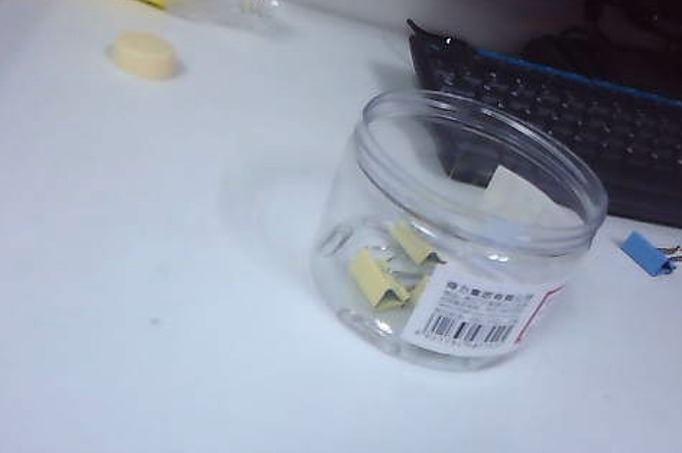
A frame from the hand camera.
If a person looks straight into the lens, is the small cap at (145, 55) on their left side relative to the jar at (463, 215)?
no
If only a small patch of counter is free, is the small cap at (145, 55) the better one to put there rather than the jar?
yes
For the longest reach from an image edge to the jar, should the arm enter from the left or right edge?
left
Poking the yellow clip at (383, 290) so it drifts toward the small cap at (145, 55): right or left side, as the camera sees it?
right
